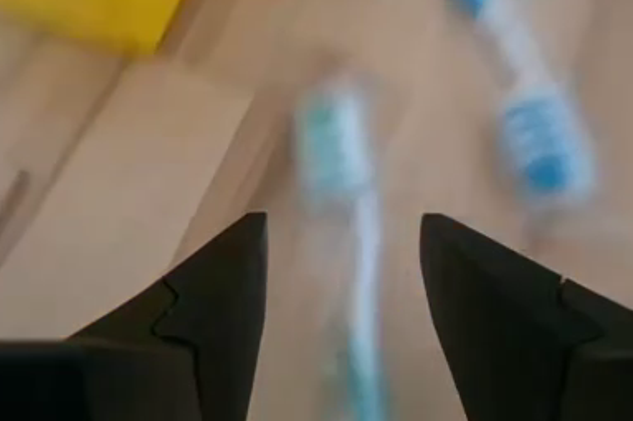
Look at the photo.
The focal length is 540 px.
Q: How much does the wrist need to advance for the fingertips to be even with the toothbrush at x=542, y=127?
A: 5.9 cm.
Q: sideways offset the toothbrush at x=542, y=127 vs gripper
A: 6.4 cm right.
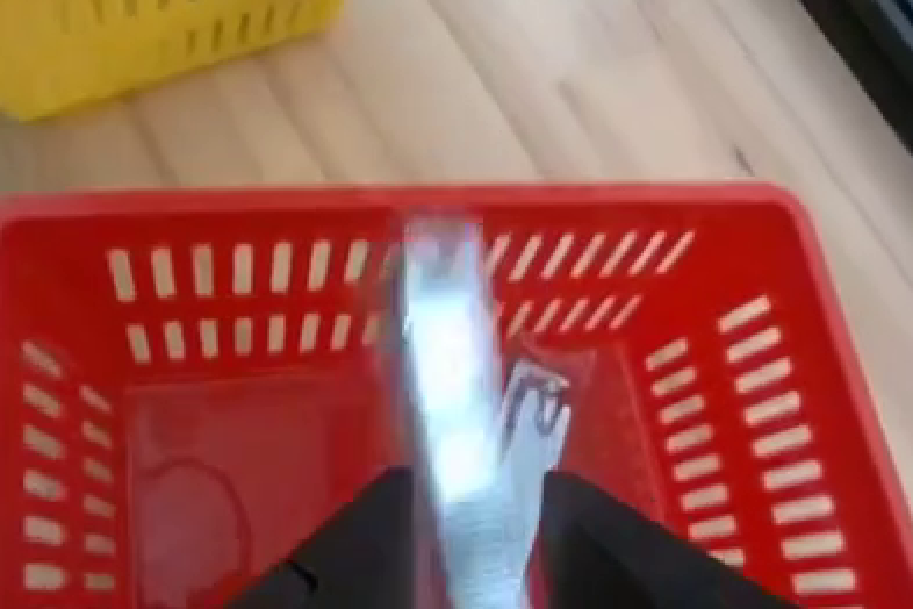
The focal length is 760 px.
Q: How much does the wrist need to advance for the fingertips to be even with the silver nail clipper at x=461, y=361?
A: 1.9 cm.
Q: sideways offset the silver nail clipper at x=461, y=361 vs gripper
A: 0.4 cm left.
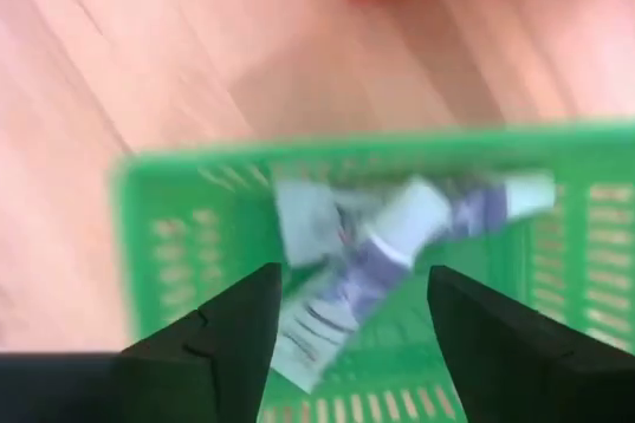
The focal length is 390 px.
Q: How much does the wrist need to advance for the fingertips to be even with the white cap at x=413, y=220?
A: 1.1 cm.
Q: sideways offset the white cap at x=413, y=220 vs gripper
A: 1.5 cm right.
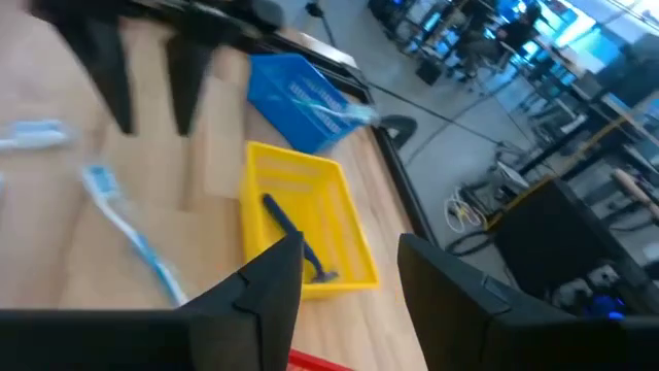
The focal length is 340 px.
Q: How much does the wrist need to advance for the fingertips to be even with the toothbrush at x=99, y=180?
A: 16.1 cm.
Q: sideways offset the toothbrush at x=99, y=180 vs gripper
A: 19.8 cm left.
